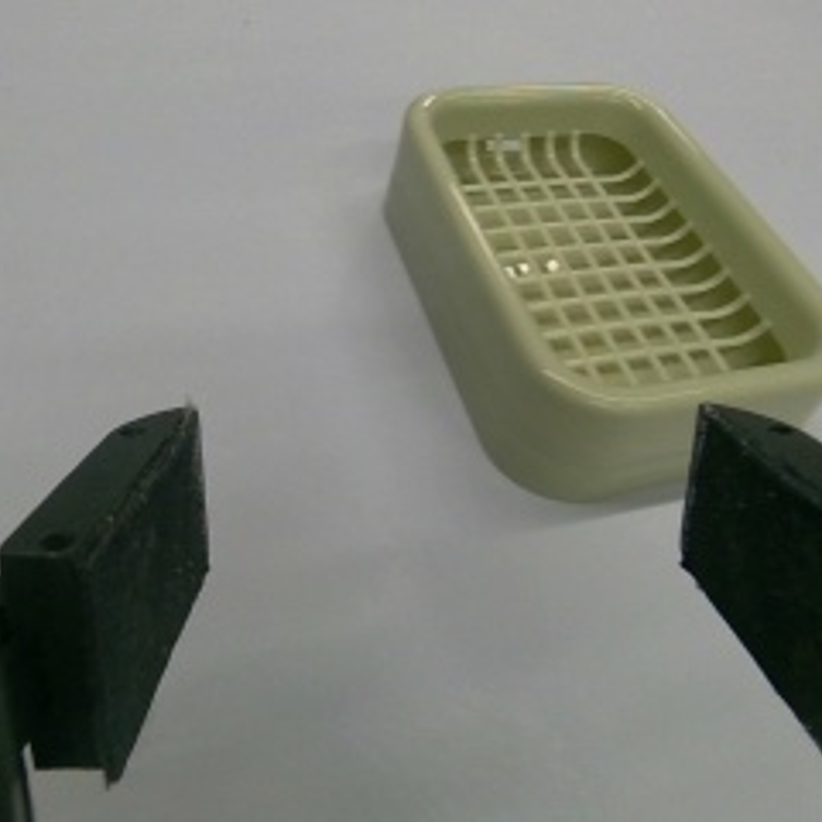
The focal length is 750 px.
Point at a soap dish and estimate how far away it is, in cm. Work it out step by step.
Location: (611, 282)
Endpoints: (440, 344), (745, 195)
Apparent size = √((745 - 440)² + (344 - 195)²) = 339 px
Real size ≈ 9.2 cm
Depth = focal length × real size / apparent size = 750 × 9.2 / 339 = 20.4 cm
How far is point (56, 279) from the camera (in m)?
0.199
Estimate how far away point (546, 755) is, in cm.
13.9
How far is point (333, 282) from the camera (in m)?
0.210
